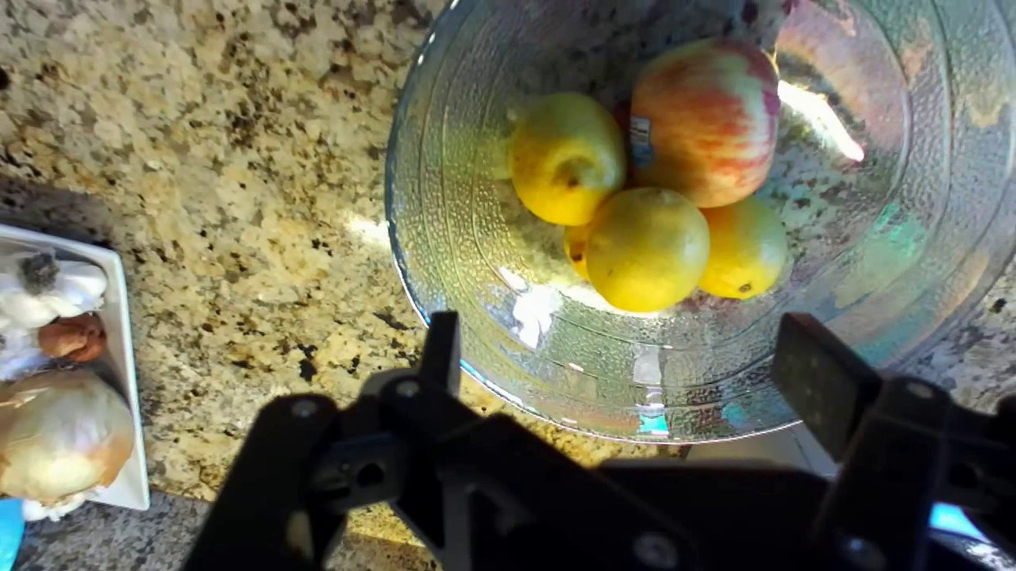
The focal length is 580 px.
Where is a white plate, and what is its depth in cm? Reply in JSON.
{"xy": [125, 494], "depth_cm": 49.6}
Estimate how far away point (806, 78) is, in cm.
32.6
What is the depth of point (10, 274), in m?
0.360
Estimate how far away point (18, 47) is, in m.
0.331
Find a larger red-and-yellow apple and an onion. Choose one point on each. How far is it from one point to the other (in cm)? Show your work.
Larger red-and-yellow apple: pixel (703, 97), depth ≈ 25.8 cm
Onion: pixel (65, 413), depth ≈ 38.9 cm
Difference across the image ≈ 41.9 cm
Depth difference = 38.9 − 25.8 = 13.1 cm
Total distance = √(difference across the image² + depth difference²) = √(41.9² + 13.1²) = 43.9 cm
